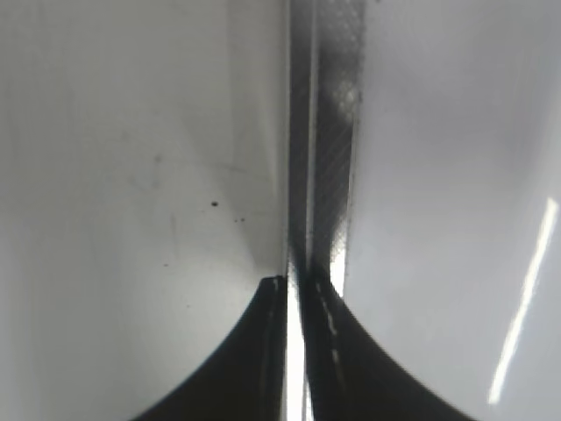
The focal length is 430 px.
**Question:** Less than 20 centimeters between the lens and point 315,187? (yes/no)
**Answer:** Yes

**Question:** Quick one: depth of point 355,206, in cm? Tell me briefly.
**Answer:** About 11.4 centimeters.

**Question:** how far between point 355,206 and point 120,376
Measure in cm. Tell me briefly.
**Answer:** The distance is about 9.3 centimeters.

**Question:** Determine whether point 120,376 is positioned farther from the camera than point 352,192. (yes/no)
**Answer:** Yes

